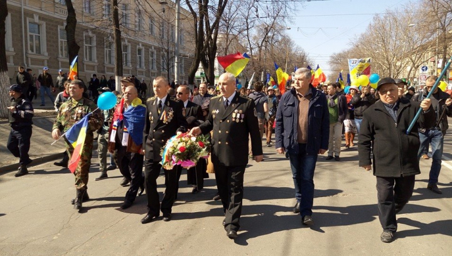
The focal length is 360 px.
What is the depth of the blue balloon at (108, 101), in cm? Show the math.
Edge pixels: (97, 101), (116, 101)
Physical size: about 29.2 cm
Size in the image = 116 - 97 = 19 px
Distance = focal length * physical size / size in the image = 360 * 29.2 / 19 = 553.3 cm
